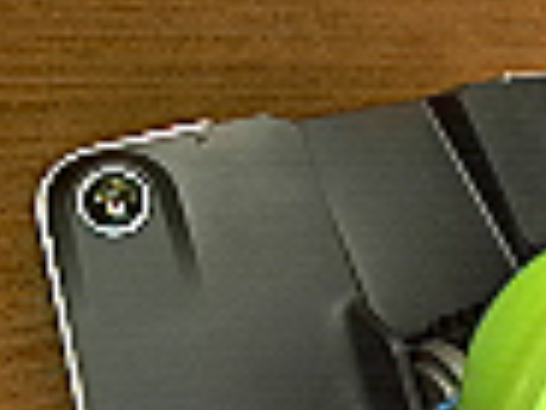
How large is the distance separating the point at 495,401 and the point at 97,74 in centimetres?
65.2

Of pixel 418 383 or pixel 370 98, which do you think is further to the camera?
pixel 370 98

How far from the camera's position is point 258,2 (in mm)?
789

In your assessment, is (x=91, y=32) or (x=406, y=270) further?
(x=91, y=32)

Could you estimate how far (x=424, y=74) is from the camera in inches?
27.42

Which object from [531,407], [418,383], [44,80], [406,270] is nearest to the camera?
[531,407]

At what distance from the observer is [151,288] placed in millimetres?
443

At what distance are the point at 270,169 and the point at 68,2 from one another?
1.427 ft

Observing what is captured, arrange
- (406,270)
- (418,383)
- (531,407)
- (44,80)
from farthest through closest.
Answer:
(44,80), (406,270), (418,383), (531,407)

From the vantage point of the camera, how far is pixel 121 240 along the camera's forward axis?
452 millimetres

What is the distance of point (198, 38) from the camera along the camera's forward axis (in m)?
0.759

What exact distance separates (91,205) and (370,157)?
0.277 m

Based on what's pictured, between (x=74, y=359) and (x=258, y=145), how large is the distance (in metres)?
0.228

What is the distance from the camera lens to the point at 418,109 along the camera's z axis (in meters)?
0.617

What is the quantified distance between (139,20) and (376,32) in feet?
1.044

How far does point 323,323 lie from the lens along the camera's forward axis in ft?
1.448

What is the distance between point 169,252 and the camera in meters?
0.454

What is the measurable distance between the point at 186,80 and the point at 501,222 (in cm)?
41.8

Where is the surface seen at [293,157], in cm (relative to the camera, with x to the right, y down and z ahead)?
(2.0, -4.4, 50.3)

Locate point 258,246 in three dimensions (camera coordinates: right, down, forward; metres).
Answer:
(-0.011, 0.035, 0.464)

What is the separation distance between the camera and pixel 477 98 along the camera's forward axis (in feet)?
1.887

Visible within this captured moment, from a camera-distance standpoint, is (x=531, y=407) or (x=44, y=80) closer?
(x=531, y=407)

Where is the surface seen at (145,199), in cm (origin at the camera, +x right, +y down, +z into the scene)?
(-10.0, -0.5, 45.7)
